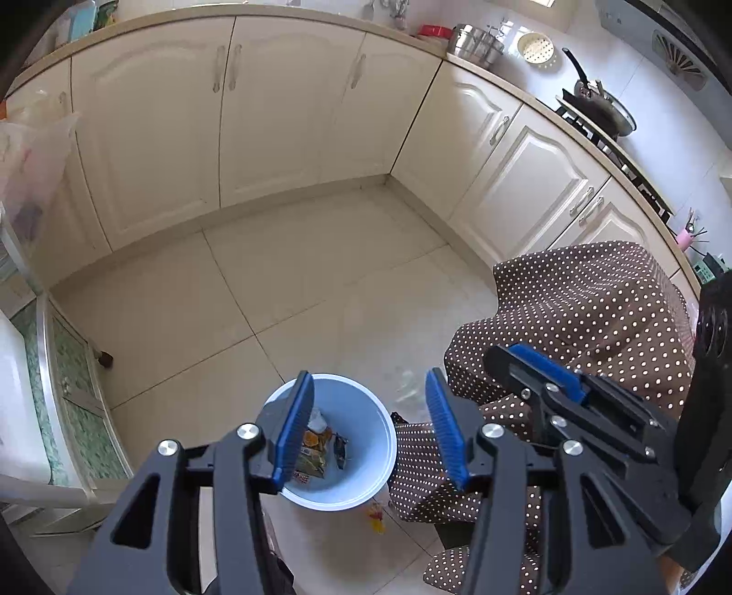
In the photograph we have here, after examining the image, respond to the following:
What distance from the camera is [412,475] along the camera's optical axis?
15.48 inches

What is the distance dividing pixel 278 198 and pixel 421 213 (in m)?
0.677

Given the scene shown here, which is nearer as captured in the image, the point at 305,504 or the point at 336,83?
the point at 305,504

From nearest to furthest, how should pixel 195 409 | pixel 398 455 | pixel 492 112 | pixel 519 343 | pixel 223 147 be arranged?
pixel 519 343
pixel 398 455
pixel 195 409
pixel 223 147
pixel 492 112

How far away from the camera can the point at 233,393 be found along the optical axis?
2.112 feet

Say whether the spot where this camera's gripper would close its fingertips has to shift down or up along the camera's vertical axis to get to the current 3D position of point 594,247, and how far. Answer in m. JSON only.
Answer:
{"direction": "up", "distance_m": 0.127}

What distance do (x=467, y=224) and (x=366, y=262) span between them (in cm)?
49.2

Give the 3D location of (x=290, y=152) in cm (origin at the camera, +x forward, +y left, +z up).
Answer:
(86.4, 27.6, 54.3)

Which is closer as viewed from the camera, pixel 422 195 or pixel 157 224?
pixel 157 224

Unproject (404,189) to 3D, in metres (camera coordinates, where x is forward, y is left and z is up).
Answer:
(1.324, -0.178, 0.584)

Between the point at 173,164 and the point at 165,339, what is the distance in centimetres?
50.5

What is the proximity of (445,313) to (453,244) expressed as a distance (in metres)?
0.399

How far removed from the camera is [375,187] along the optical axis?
136.0 cm

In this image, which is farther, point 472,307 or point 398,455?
point 472,307

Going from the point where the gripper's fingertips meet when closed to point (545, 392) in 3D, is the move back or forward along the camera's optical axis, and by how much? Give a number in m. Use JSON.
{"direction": "back", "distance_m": 0.025}

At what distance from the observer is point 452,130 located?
982mm

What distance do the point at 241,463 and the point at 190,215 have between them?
3.234 ft

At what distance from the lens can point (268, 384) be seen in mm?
690

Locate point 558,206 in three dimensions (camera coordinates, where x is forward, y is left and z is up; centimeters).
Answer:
(80.3, -68.6, 36.1)

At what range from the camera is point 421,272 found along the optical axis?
3.642 feet

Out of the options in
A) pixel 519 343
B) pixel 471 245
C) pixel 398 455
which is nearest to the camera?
pixel 519 343

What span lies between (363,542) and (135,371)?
29.39 inches

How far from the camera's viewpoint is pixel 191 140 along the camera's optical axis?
577mm

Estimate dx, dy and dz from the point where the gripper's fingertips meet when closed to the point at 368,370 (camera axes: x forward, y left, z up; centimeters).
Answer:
(67.8, 0.0, -15.0)

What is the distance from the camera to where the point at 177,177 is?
0.639 m

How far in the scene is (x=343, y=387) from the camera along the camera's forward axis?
1.672ft

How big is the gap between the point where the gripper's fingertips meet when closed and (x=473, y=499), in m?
0.293
